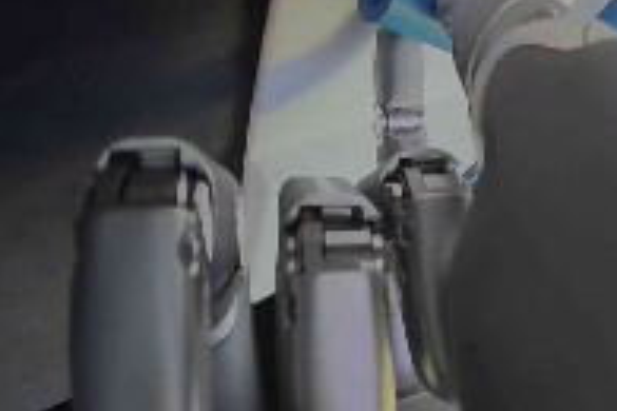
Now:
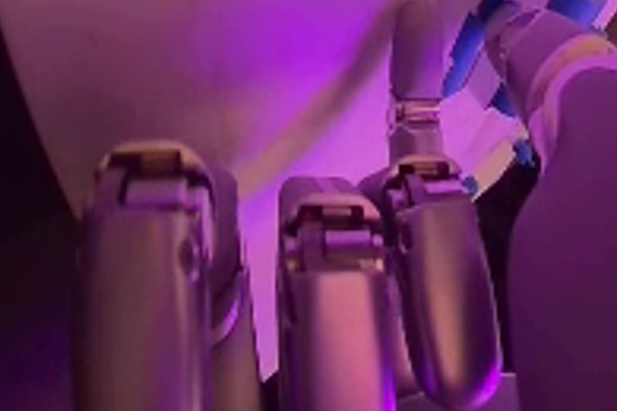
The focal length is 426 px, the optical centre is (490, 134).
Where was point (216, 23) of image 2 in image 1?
out of view
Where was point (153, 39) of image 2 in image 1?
out of view
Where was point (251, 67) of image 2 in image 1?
out of view
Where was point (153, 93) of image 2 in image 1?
out of view
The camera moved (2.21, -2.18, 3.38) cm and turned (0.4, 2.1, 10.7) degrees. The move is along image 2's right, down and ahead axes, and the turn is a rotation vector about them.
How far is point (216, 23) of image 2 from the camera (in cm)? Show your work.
Same point in image 1: out of view, so can't triangulate
Estimated depth: about 7.2 cm
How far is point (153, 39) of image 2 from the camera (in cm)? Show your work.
Same point in image 1: out of view, so can't triangulate
Estimated depth: about 6.1 cm
